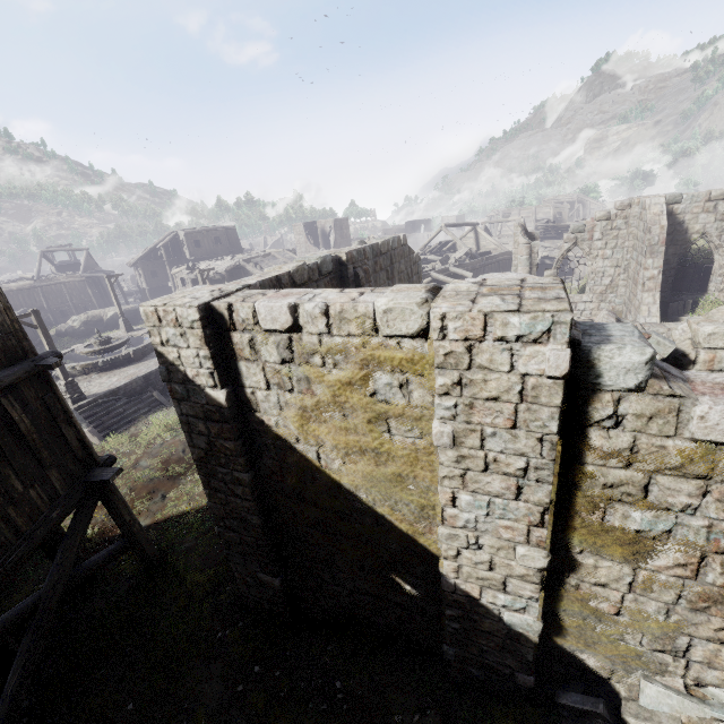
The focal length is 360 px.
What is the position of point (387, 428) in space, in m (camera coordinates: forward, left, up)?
(5.02, -0.35, -0.92)

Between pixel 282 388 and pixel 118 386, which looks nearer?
pixel 282 388

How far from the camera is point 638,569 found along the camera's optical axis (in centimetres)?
441

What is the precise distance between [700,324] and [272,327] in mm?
8563

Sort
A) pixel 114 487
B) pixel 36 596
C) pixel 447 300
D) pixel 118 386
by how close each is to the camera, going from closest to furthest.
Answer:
pixel 447 300, pixel 36 596, pixel 114 487, pixel 118 386

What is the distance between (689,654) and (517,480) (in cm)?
340

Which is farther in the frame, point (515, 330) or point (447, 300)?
point (447, 300)

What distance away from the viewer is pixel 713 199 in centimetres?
1675

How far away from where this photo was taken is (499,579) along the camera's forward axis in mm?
4898

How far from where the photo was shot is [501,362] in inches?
145

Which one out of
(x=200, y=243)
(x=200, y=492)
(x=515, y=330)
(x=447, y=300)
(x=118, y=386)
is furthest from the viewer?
(x=200, y=243)

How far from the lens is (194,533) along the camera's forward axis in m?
11.6

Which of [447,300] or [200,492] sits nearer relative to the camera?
[447,300]

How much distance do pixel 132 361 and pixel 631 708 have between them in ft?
86.2

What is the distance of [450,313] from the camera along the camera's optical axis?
12.1ft

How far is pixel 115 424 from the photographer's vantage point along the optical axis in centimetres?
1833

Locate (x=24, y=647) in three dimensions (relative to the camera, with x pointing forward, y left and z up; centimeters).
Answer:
(642, 599, -506)

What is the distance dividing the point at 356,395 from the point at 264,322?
1662mm

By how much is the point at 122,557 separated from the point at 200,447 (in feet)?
25.7

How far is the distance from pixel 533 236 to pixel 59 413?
74.0 ft

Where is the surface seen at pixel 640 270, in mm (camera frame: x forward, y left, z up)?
(16703, -12867, 4202)

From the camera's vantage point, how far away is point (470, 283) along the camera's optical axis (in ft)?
14.7

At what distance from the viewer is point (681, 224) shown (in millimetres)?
17562
